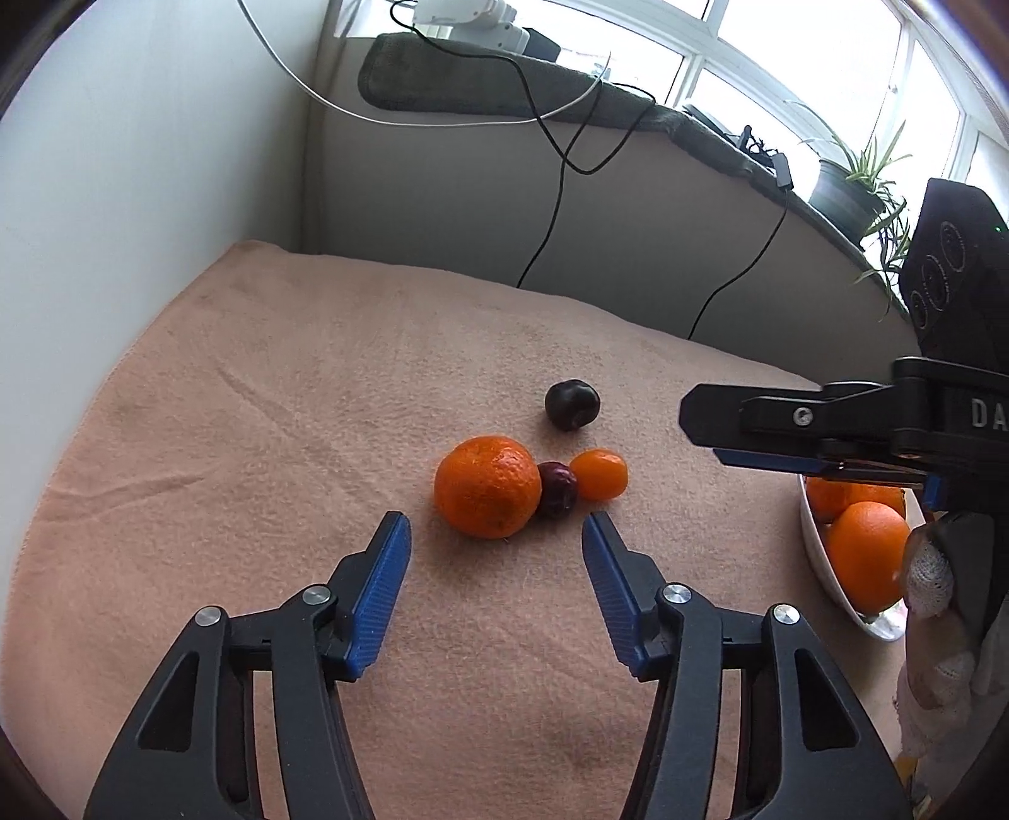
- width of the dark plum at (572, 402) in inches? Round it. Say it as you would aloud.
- one inch
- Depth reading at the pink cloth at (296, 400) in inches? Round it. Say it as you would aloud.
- seven inches
